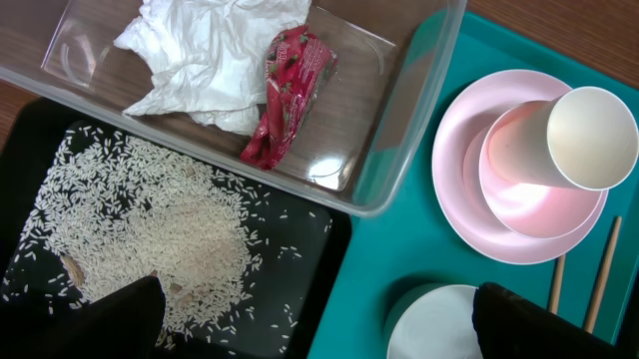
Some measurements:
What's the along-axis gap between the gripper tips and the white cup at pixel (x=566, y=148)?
Roughly 17.7 cm.
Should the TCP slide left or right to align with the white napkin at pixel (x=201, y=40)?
That's left.
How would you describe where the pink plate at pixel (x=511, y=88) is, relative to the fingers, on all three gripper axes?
Shift 19.2 cm to the right, 1.3 cm up and 26.1 cm forward.
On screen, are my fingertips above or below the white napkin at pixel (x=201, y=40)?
In the 2D image, the fingertips are below the white napkin at pixel (x=201, y=40).
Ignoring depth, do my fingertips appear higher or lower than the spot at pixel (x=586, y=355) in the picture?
In the picture, the fingertips appear higher than the spot at pixel (x=586, y=355).
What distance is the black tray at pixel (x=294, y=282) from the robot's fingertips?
Distance is 21.5 cm.
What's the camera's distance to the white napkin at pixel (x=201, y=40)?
That's 26.0 cm.
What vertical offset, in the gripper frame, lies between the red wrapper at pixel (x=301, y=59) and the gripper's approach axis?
Estimate: 4.5 cm up.
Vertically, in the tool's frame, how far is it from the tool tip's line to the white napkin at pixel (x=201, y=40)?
Looks like 5.9 cm up.
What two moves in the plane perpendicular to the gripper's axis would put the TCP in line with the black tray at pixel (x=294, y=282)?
To center the black tray at pixel (x=294, y=282) on the tool axis, the gripper moves 2.4 cm to the left and 14.5 cm down.
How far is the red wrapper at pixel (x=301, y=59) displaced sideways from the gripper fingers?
About 1.5 cm to the left.
